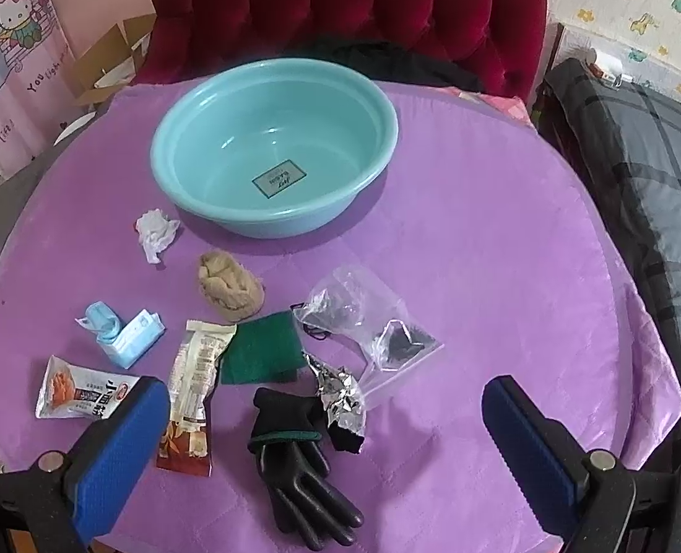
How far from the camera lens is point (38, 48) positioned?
91.0cm

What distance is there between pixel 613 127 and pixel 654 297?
527 mm

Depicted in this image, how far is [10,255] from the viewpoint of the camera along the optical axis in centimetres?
39.7

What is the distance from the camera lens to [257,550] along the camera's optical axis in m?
0.268

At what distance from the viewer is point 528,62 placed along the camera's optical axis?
94.4cm

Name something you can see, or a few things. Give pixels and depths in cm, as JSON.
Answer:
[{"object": "black glove", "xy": [301, 471], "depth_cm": 26.6}]

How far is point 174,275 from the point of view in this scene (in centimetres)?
39.8

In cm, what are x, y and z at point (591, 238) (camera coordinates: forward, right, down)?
(40.9, 32.1, -4.7)

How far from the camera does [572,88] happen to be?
3.260 feet

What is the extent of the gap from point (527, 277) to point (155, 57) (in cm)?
119.3

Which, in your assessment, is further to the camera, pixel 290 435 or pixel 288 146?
pixel 288 146

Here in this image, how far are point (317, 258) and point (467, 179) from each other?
8.61 inches

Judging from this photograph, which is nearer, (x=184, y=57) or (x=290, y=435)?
(x=290, y=435)

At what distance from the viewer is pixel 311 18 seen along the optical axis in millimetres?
942

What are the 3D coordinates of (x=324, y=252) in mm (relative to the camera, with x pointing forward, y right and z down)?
(413, -18, -26)

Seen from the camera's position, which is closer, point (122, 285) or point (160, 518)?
point (160, 518)

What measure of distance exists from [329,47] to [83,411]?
914 mm

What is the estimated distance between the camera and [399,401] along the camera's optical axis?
1.088ft
